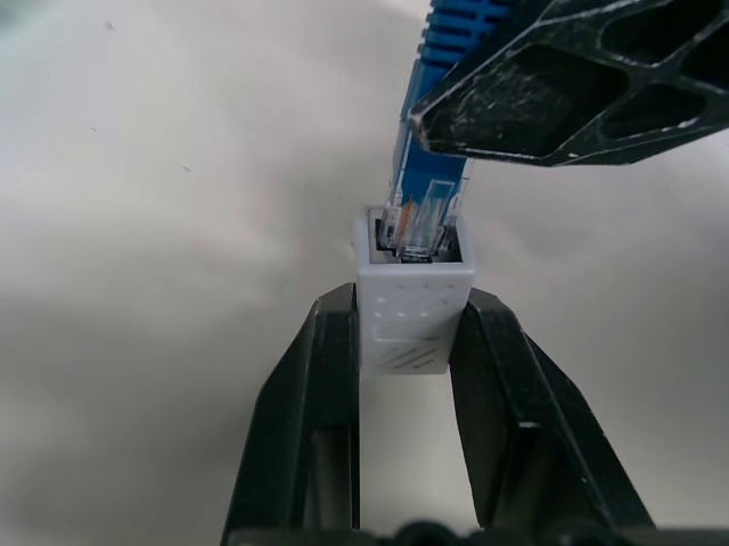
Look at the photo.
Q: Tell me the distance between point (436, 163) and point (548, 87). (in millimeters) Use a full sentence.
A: A string stretched from point (436, 163) to point (548, 87) would measure 19 millimeters.
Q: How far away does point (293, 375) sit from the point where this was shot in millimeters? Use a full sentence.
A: Along the camera's viewing axis, point (293, 375) is 68 millimeters out.
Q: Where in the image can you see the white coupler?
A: (415, 313)
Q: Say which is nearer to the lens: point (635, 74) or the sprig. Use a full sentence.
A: No sprig in view, so I can't say.
